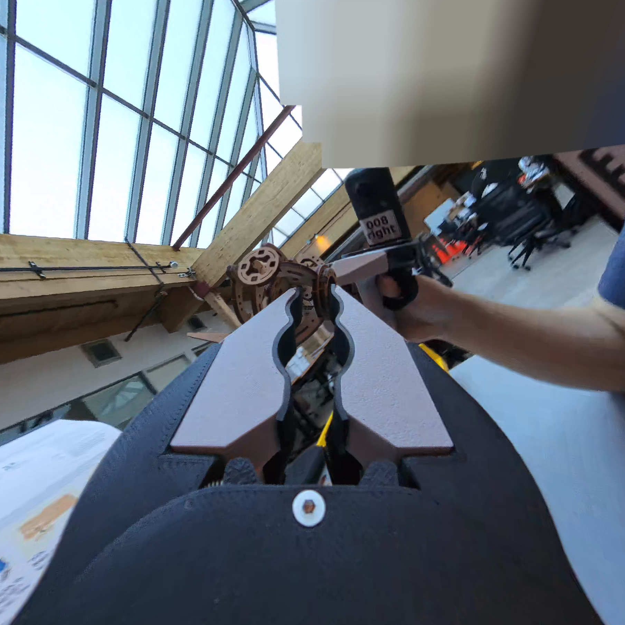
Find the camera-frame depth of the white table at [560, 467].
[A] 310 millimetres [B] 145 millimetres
[A] 310 millimetres

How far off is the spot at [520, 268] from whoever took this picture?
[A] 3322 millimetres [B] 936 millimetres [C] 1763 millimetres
[A] 3322 millimetres

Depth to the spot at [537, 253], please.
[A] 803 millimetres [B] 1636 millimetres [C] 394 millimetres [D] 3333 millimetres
[D] 3333 millimetres

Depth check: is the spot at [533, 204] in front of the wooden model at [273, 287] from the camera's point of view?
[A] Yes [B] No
[B] No

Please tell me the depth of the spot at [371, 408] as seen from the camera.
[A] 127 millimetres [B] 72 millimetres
[B] 72 millimetres

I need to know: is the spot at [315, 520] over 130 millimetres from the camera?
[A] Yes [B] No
[B] No

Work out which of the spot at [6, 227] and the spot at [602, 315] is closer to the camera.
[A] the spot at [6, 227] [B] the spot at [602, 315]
[B] the spot at [602, 315]

